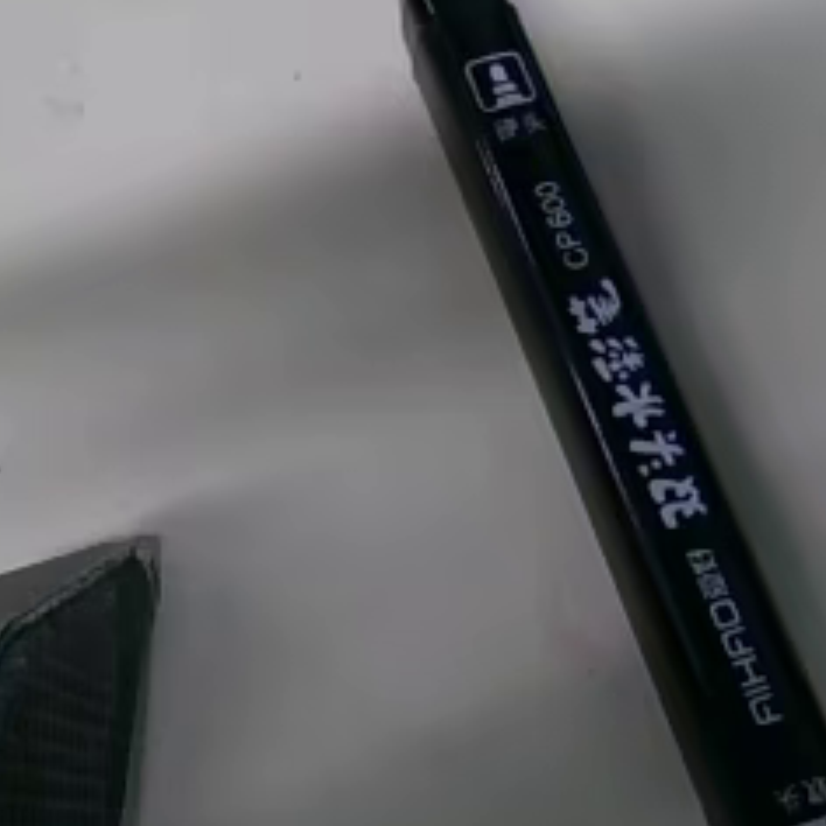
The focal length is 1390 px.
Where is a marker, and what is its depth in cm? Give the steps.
Position in the image: (649, 442)
Edge pixels: (637, 642), (766, 587)
Size in pixels = sqrt((766 - 637)**2 + (642 - 587)**2) = 140 px
Physical size ~ 1.1 cm
Depth = focal length * physical size / size in pixels = 1390 * 1.1 / 140 = 10.9 cm
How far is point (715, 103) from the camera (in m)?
0.13
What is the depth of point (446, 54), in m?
0.12
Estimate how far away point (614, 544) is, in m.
0.11
